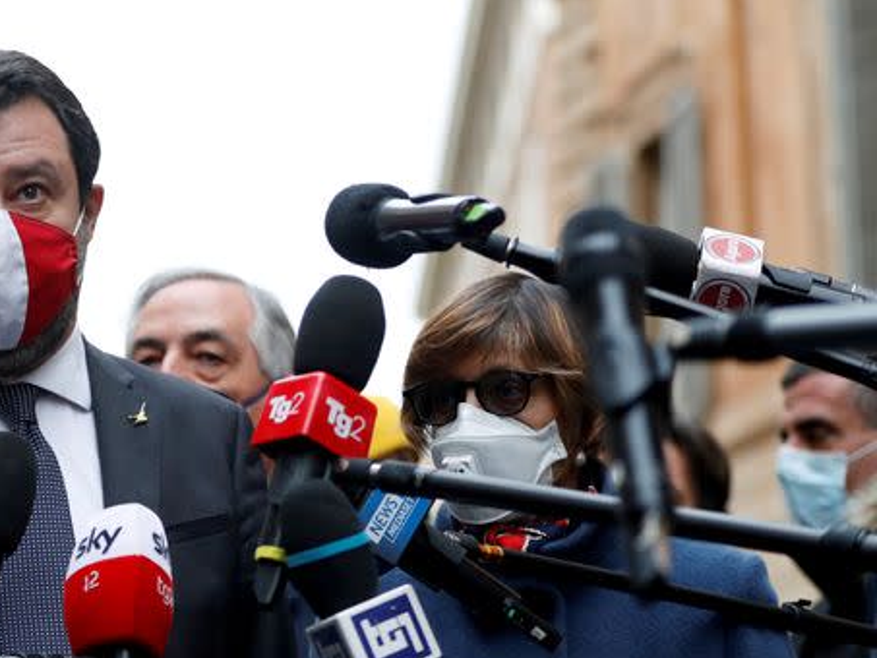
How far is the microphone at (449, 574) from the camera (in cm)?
379.1
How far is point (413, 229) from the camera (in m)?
3.62
